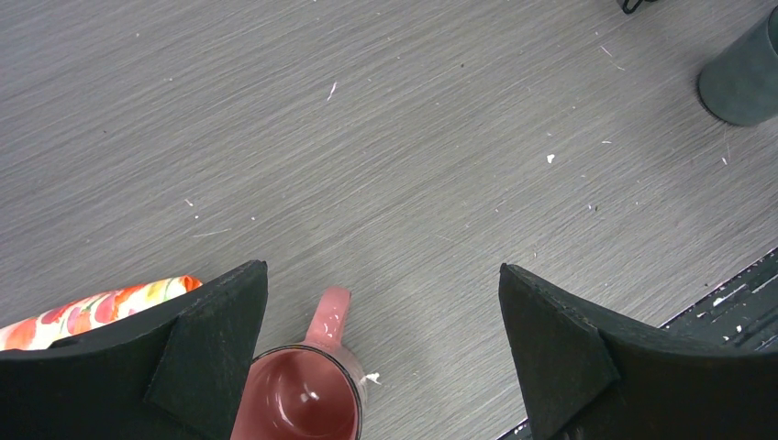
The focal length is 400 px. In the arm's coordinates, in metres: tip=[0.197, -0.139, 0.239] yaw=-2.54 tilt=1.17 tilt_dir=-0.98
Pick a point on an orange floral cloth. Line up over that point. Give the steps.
Orange floral cloth: at (101, 309)
Spot straight below the gripper: (381, 312)
Error right in the image ≈ -0.229 m
Error up in the image ≈ 0.000 m
Image right, in the arm's axes = (cos(yaw), sin(yaw)) = (cos(-2.54), sin(-2.54)) = (-0.824, -0.566)
Image up, in the arm's axes = (-sin(yaw), cos(yaw)) = (0.566, -0.824)
Move = error right * image right + error up * image up = -0.229 * (-0.824, -0.566) + 0.000 * (0.566, -0.824) = (0.189, 0.130) m
New position = tip + move = (0.197, -0.139) + (0.189, 0.130) = (0.386, -0.009) m
Distance to move = sqrt(0.189^2 + 0.130^2) = 0.229 m
Lined up before the move (within 0.02 m)? 0.229 >= 0.02, so no
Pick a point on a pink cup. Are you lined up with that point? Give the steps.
Pink cup: at (304, 399)
Spot straight below the gripper: (381, 312)
Error right in the image ≈ -0.066 m
Error up in the image ≈ -0.073 m
Image right, in the arm's axes = (cos(yaw), sin(yaw)) = (cos(-2.54), sin(-2.54)) = (-0.824, -0.566)
Image up, in the arm's axes = (-sin(yaw), cos(yaw)) = (0.566, -0.824)
Move = error right * image right + error up * image up = -0.066 * (-0.824, -0.566) + (-0.073) * (0.566, -0.824) = (0.013, 0.098) m
New position = tip + move = (0.197, -0.139) + (0.013, 0.098) = (0.210, -0.041) m
Distance to move = sqrt(0.013^2 + 0.098^2) = 0.099 m
Lined up (within 0.02 m)? 0.099 >= 0.02, so no
